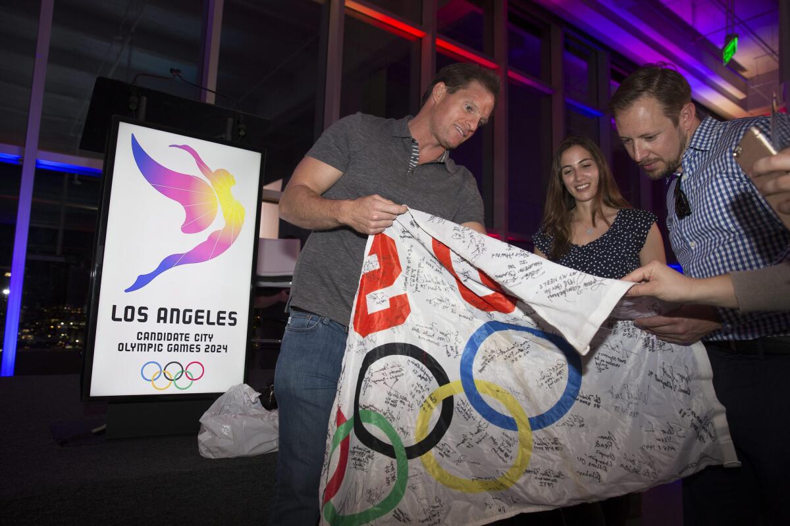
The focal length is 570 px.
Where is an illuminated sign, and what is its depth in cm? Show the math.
Position in the image: (174, 265)
Opposite edges: (159, 395), (188, 135)
Span in the image = √((188 − 159)² + (395 − 135)²) = 262 px
Actual span ≈ 118.3 cm
Distance = focal length × actual span ÷ span in the image = 570 × 118.3 ÷ 262 = 257.4 cm
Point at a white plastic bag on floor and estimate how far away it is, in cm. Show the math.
Position in the image: (237, 426)
Opposite edges: (197, 440), (276, 411)
Span in the image = √((276 − 197)² + (440 − 411)²) = 84 px
Actual span ≈ 35.1 cm
Distance = focal length × actual span ÷ span in the image = 570 × 35.1 ÷ 84 = 238.2 cm
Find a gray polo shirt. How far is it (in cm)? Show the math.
Position in the image: (368, 176)
Opposite edges: (297, 307), (411, 118)
Span in the image = √((411 − 297)² + (307 − 118)²) = 221 px
Actual span ≈ 69.0 cm
Distance = focal length × actual span ÷ span in the image = 570 × 69.0 ÷ 221 = 178.0 cm
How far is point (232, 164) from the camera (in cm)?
281.8
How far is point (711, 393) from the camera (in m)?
1.74
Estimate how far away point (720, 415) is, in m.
1.73
